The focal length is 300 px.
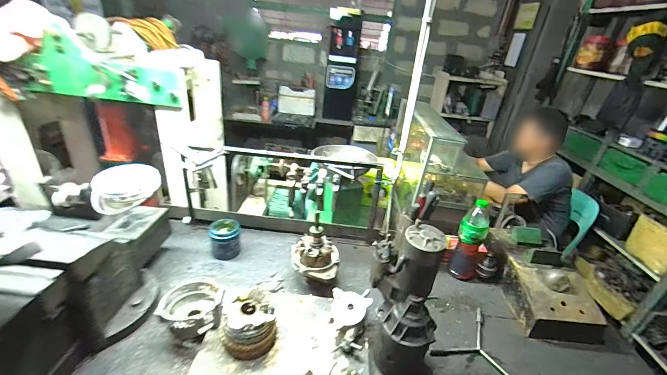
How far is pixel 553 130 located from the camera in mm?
1595

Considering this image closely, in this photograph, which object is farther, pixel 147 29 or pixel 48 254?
pixel 147 29

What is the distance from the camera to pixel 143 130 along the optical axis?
1344 mm

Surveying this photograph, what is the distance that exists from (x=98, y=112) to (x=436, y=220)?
4.602 feet

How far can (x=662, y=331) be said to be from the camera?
138.8 centimetres

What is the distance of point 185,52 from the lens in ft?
3.710

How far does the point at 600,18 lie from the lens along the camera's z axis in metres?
1.967

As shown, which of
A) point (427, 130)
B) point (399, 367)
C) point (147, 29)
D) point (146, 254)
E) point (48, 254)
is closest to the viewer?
point (48, 254)

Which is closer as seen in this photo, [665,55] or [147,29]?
[147,29]

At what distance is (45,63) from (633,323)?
268.1cm

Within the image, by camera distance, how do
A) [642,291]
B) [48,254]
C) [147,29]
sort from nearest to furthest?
[48,254] < [147,29] < [642,291]

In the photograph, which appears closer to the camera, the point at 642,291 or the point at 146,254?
the point at 146,254

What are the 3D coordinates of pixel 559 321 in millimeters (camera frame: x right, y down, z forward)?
(586, 347, 789)

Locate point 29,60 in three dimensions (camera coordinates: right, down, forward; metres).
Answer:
(-0.990, -0.412, 0.991)

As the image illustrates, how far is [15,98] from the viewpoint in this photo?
3.503ft

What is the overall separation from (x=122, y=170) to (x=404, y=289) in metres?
0.962

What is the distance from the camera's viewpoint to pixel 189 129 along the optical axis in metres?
1.138

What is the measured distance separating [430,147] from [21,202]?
1.438 m

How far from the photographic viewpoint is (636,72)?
154.6 centimetres

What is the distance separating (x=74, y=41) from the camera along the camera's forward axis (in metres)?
0.995

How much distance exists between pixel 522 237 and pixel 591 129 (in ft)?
4.370

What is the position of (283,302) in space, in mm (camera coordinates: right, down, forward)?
(-134, 306, 811)

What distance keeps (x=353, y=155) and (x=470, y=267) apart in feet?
1.934
